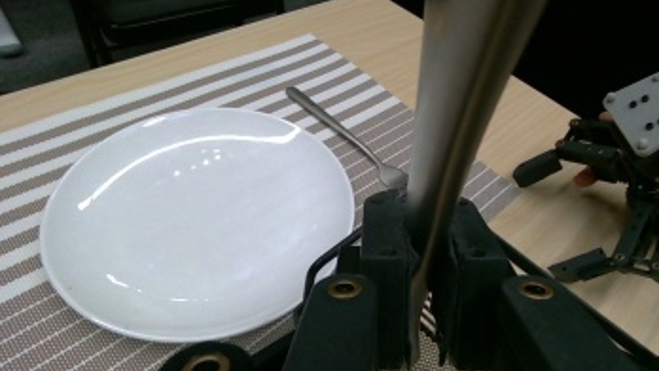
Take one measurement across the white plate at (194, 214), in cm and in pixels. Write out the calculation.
Actual span ≈ 19.6 cm
Edges: (40, 225), (353, 225)
Span in pixels = 353 − 40 = 313 px
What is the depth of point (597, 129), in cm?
32.4
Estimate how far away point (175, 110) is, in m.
0.36
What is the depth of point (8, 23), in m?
1.32
